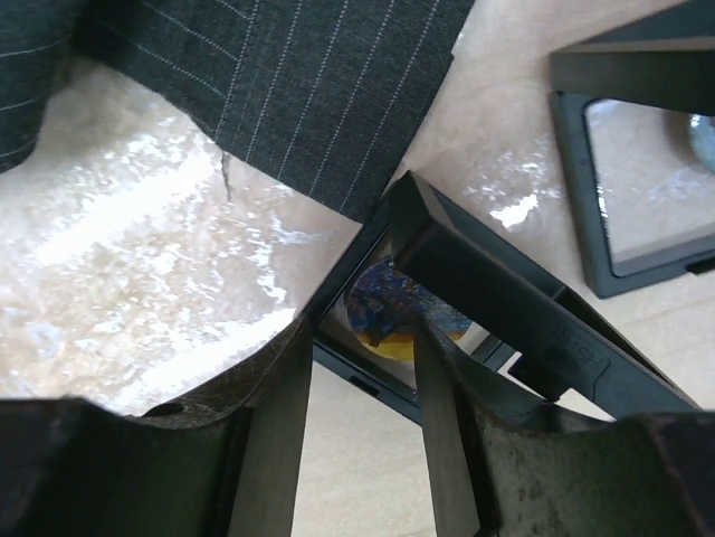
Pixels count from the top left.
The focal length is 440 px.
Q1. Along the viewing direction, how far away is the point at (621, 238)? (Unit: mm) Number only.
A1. 148

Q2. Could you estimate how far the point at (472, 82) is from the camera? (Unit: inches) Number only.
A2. 5.3

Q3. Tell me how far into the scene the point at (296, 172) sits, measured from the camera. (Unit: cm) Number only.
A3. 14.3

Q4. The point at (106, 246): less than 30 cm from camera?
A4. Yes.

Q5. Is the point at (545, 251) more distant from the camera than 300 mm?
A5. No.

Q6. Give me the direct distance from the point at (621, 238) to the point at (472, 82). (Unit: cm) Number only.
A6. 7.3

